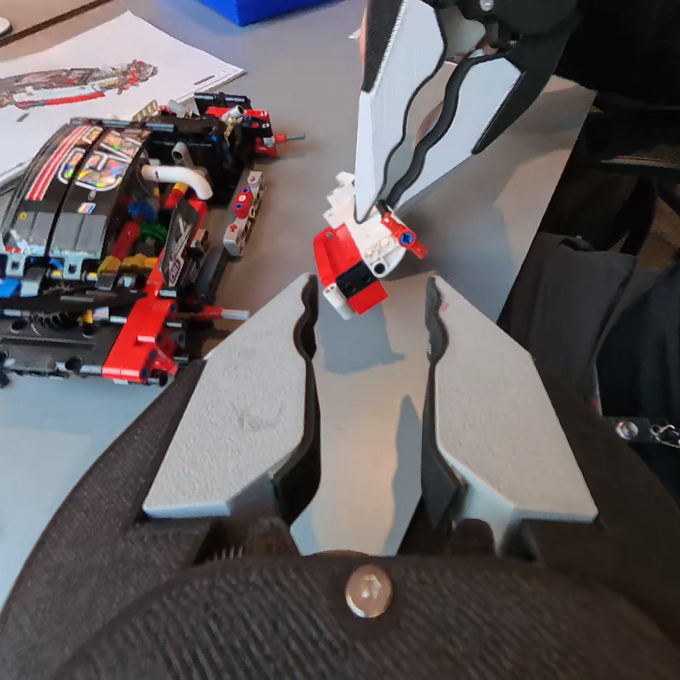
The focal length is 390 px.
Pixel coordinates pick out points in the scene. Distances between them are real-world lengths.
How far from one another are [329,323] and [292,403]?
148 millimetres

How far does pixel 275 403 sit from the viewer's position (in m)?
0.08

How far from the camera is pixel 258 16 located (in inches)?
17.20

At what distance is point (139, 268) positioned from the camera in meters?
0.22

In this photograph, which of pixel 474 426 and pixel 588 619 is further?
pixel 474 426

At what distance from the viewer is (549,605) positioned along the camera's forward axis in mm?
49

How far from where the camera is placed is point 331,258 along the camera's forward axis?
0.19 metres

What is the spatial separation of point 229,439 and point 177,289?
13.1 cm

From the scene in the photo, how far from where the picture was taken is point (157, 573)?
6.0cm

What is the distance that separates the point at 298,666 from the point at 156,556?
0.03 meters

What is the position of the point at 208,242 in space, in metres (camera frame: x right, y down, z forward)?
(-0.086, -0.066, 0.267)

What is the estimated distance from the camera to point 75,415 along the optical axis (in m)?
0.21

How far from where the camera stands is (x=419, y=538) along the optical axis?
0.18 metres

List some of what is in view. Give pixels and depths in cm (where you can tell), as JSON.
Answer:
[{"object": "car", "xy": [108, 233]}, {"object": "table", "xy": [360, 405], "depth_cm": 20.3}]

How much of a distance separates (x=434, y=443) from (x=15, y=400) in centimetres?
23.3

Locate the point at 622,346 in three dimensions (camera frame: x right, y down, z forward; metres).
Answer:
(0.193, 0.004, 0.251)
